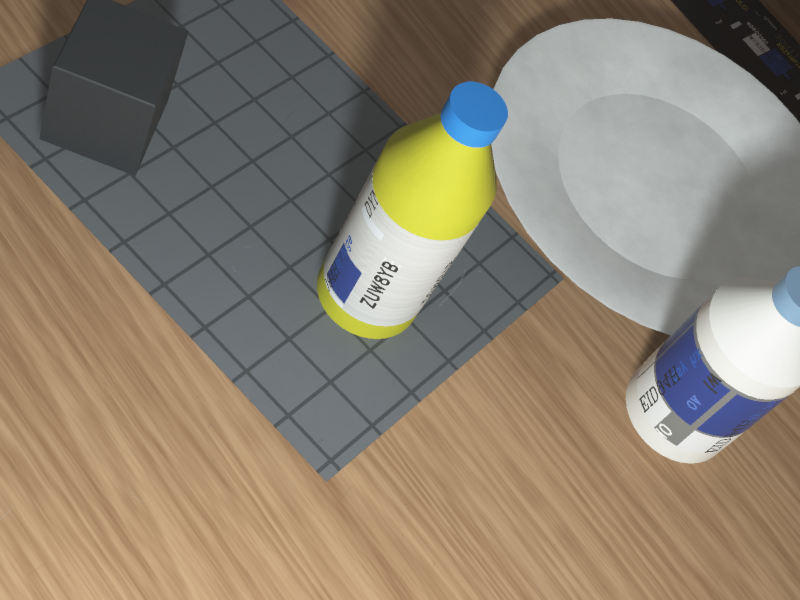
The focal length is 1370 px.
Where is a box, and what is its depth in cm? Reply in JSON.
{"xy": [112, 84], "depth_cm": 73.1}
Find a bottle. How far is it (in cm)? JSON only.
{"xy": [413, 215], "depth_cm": 68.5}
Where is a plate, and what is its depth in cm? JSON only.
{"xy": [648, 166], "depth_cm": 92.1}
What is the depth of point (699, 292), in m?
0.87
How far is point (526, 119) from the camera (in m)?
0.90
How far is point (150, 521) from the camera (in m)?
0.69
